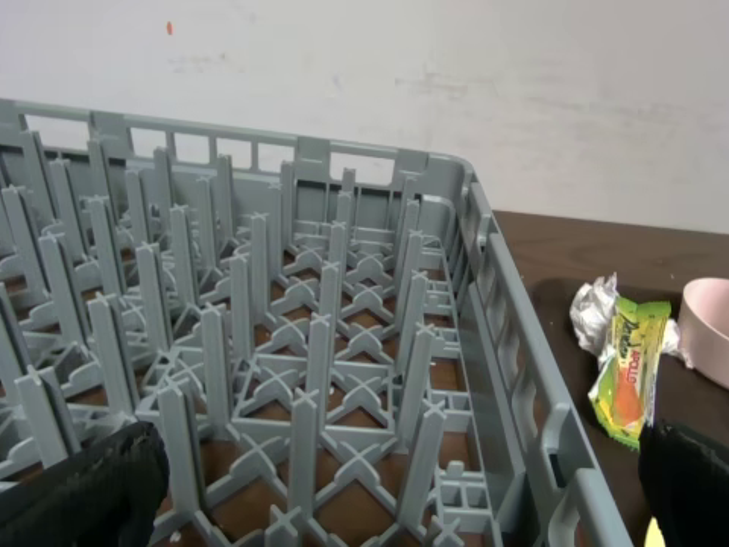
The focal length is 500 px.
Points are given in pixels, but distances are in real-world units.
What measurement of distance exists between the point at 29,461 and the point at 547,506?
0.25 metres

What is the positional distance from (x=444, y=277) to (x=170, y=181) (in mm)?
264

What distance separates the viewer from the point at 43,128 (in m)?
0.58

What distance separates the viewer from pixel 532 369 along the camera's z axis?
0.22 meters

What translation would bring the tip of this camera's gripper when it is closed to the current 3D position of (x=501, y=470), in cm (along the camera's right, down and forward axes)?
(6.4, 6.6, 15.0)

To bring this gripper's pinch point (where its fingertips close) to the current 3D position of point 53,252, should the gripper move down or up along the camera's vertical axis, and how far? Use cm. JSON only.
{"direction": "up", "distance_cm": 4.6}

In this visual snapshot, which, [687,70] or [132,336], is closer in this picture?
[132,336]

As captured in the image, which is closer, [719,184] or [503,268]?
[503,268]

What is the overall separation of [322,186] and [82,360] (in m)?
0.26

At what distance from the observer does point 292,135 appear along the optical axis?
47.7cm

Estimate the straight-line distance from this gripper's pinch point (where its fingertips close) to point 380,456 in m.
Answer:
0.20

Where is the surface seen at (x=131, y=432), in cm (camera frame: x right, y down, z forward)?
(-4.2, 2.9, 9.2)

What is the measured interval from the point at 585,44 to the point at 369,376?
436mm

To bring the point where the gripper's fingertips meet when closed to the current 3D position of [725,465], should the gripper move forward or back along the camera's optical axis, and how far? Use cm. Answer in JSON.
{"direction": "back", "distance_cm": 2.8}

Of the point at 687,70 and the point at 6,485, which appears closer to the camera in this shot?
the point at 6,485

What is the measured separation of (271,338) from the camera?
0.37 metres

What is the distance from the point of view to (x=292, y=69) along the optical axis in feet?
1.77

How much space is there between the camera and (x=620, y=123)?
56.2 cm

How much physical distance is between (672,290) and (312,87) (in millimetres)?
438

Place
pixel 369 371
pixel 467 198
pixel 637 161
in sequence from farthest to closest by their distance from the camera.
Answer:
pixel 637 161 → pixel 467 198 → pixel 369 371

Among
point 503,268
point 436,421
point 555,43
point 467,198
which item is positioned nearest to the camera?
point 436,421

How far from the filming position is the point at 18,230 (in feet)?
1.15

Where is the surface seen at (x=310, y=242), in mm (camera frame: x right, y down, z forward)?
(-52, -30, 486)

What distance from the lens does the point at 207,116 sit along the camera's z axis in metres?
0.57

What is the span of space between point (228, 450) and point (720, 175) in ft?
2.14

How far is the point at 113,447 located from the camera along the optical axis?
0.09 metres

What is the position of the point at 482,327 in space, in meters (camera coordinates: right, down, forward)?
(0.078, 0.036, 0.323)
